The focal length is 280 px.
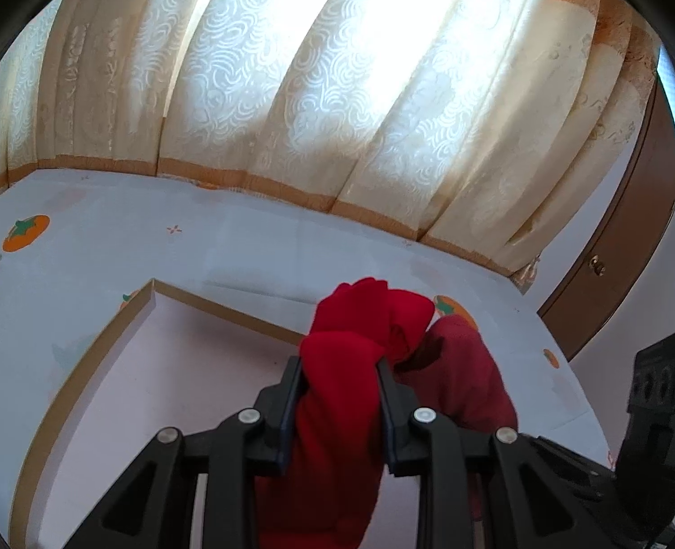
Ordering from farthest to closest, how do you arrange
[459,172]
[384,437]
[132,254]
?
[459,172], [132,254], [384,437]

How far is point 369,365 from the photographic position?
0.317ft

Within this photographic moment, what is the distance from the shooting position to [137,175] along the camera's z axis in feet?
1.16

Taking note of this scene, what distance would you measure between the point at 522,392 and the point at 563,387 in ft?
0.52

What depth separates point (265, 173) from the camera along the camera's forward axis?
40.8cm

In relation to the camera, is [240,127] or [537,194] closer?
[240,127]

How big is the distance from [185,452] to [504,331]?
0.46m

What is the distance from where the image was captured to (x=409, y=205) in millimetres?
469

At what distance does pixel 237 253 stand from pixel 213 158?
0.645ft

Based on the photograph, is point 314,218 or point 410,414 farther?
point 314,218

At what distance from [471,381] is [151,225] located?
1.154 feet

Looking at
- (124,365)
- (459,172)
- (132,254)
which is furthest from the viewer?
(459,172)

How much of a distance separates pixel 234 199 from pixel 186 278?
200 mm

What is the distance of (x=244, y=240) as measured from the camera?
0.32 meters

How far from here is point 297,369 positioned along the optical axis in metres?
0.10

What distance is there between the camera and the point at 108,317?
0.541 ft

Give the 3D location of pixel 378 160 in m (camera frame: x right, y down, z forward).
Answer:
(0.063, -0.180, 0.404)

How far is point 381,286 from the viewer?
131 mm

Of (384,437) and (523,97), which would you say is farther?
(523,97)

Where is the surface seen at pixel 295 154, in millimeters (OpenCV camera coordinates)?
(-64, -184, 391)

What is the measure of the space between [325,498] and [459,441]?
4.7cm

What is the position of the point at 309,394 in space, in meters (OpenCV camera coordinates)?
(-0.010, 0.043, 0.091)

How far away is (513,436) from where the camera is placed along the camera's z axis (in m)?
0.06
